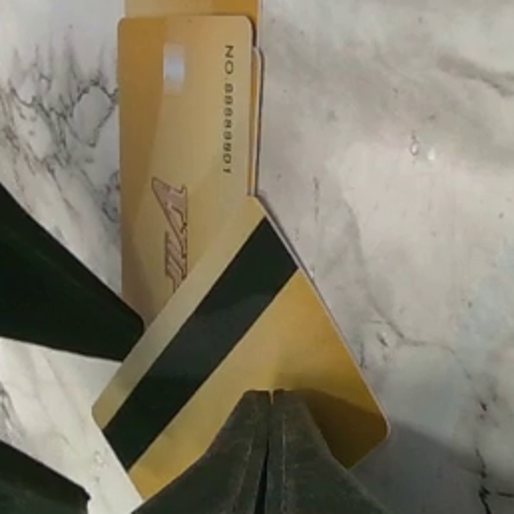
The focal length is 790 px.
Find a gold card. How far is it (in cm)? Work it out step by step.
Position in the image: (184, 66)
Edges: (185, 16), (185, 277)
Size in the image = 277 - 16 = 261 px
Physical size ≈ 5.5 cm
Distance from the camera = focal length * physical size / size in the image = 790 * 5.5 / 261 = 16.6 cm
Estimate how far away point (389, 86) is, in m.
0.122
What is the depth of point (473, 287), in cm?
11.5
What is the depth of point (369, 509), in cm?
8.8
